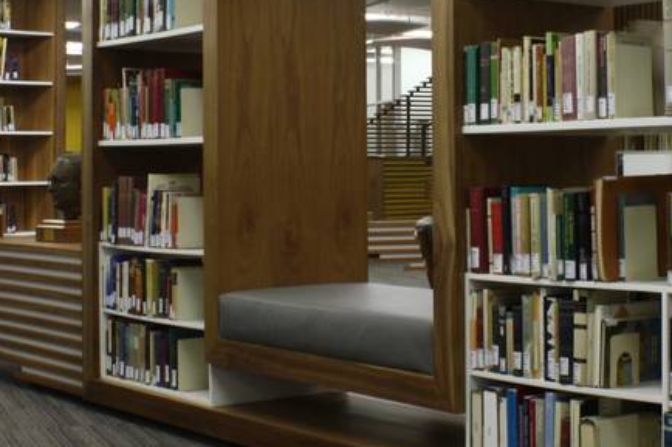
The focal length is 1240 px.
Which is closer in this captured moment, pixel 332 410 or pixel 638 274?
pixel 638 274

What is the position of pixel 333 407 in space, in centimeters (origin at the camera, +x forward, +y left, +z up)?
(498, 1, -72)

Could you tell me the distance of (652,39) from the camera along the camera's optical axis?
3588 mm

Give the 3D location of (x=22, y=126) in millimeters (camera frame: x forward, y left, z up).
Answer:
(11028, 2779, 870)

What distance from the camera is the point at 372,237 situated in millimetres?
14668

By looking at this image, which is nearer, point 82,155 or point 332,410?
point 332,410

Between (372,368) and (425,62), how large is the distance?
24053 mm

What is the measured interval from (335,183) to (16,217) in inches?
259

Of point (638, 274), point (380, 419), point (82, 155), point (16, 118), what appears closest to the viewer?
point (638, 274)

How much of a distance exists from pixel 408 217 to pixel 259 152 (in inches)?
527

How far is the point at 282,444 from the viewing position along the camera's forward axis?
463cm

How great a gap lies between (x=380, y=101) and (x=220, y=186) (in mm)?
21359

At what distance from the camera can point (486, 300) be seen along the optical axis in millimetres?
3820

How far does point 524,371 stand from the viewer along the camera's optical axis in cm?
373

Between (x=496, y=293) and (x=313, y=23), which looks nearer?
(x=496, y=293)

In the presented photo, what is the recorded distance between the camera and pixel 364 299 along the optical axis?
15.1 ft

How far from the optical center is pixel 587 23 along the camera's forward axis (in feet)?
13.9

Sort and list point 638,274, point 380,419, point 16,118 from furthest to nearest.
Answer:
point 16,118 → point 380,419 → point 638,274

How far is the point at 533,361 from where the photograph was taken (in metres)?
3.69

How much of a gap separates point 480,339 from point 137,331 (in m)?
2.09

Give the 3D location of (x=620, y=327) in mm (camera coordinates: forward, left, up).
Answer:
(3522, -802, -290)

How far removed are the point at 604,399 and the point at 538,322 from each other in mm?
299

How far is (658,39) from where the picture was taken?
3572mm
